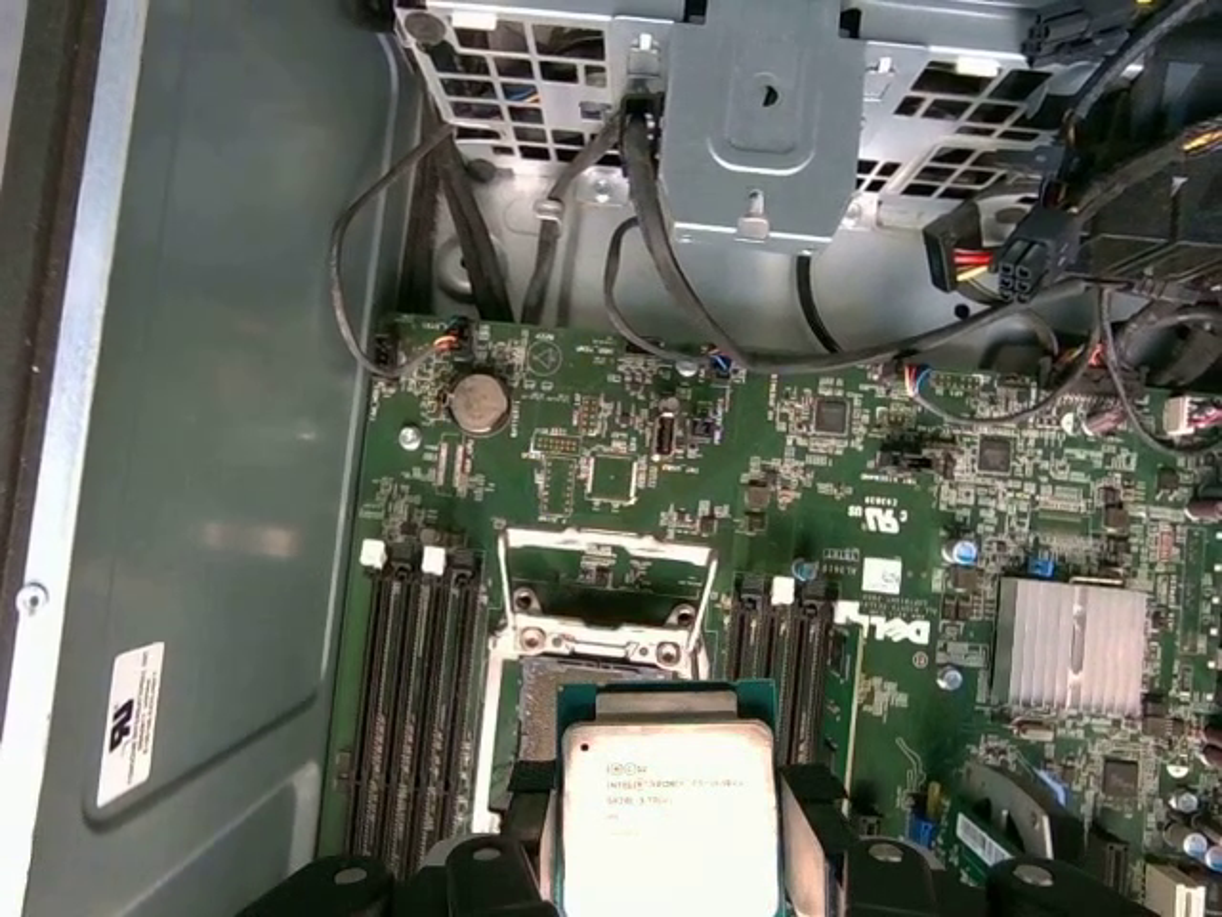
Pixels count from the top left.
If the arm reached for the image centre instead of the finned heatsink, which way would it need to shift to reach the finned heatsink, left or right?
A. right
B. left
A.
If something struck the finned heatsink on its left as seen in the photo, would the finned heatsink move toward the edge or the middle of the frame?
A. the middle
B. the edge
B.
